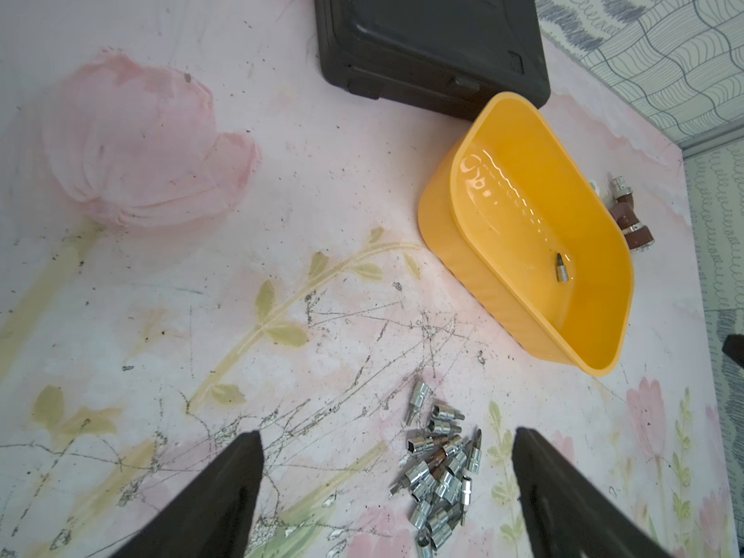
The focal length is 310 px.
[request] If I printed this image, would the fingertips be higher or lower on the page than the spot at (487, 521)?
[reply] higher
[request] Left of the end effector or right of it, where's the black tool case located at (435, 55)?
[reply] right
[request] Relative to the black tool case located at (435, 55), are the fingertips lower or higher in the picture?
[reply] lower
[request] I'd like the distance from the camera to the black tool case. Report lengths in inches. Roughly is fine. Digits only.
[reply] 10
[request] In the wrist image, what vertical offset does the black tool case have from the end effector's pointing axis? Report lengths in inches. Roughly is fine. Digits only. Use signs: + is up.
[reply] 5
